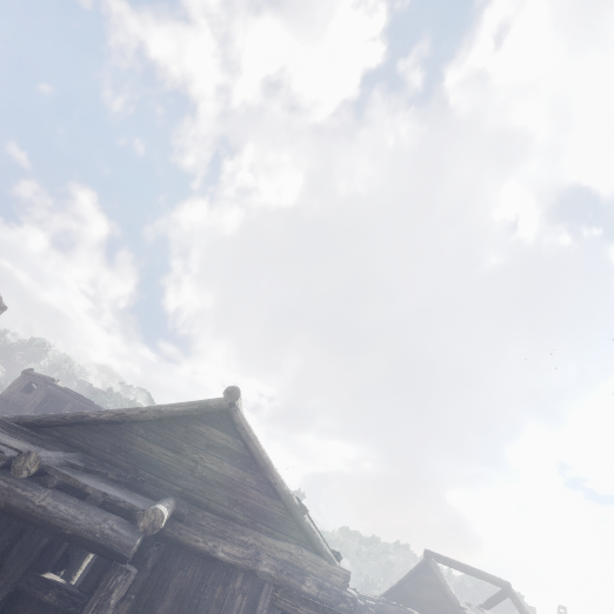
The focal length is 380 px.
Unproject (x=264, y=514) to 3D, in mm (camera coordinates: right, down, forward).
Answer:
(-1020, 5079, 8766)

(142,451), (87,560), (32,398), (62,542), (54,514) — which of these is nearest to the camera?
(54,514)

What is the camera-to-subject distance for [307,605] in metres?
3.49

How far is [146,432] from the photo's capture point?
9.12m

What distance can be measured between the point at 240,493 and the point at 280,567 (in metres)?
1.86

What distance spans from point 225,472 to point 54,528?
370 centimetres

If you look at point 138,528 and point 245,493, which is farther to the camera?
point 245,493

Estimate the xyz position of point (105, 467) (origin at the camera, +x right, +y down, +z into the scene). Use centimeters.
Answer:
(-452, 370, 851)

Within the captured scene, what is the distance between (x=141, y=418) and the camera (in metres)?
9.13

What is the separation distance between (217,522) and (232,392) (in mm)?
3025

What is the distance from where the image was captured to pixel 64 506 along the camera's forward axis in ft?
20.3

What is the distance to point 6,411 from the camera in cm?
3036

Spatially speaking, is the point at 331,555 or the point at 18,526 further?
the point at 331,555

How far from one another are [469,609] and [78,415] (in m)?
17.4

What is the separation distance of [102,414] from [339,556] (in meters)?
6.87

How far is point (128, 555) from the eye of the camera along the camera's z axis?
6.07 m

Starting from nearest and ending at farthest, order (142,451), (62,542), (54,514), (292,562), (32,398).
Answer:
(54,514), (62,542), (292,562), (142,451), (32,398)

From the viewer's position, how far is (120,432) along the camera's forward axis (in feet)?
29.6

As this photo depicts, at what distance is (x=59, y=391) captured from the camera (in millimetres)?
32328

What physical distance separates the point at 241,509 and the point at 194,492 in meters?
1.19

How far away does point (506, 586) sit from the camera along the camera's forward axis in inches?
716

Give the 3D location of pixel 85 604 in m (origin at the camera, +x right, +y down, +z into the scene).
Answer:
(-4.22, 5.74, 7.03)

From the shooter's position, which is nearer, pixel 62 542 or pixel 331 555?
pixel 62 542
